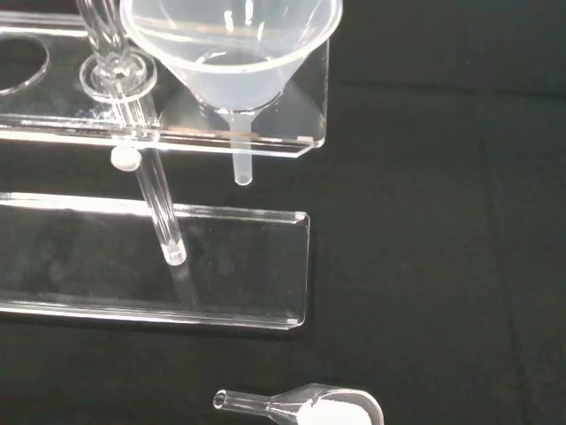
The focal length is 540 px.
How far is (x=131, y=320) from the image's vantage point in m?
0.382

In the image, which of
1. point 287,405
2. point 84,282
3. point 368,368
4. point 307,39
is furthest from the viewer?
point 84,282

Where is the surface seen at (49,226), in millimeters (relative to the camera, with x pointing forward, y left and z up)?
(423, 183, -10)

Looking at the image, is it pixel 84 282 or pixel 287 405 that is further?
pixel 84 282

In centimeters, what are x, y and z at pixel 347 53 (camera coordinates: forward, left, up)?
(55.0, -6.2, 16.2)

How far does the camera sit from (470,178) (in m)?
0.463

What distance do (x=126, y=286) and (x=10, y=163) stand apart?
0.528ft

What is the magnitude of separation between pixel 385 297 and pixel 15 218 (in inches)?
11.49

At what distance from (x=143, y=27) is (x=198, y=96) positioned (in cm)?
3.5

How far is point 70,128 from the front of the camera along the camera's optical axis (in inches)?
9.54

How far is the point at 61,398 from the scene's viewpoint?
35.1cm

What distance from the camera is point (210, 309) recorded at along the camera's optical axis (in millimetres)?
388

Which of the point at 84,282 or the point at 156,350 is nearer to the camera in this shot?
the point at 156,350

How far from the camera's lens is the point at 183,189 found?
44.8 cm

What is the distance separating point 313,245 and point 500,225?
15.3cm

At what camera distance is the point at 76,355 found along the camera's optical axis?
1.206 ft

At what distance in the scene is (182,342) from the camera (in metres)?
0.375
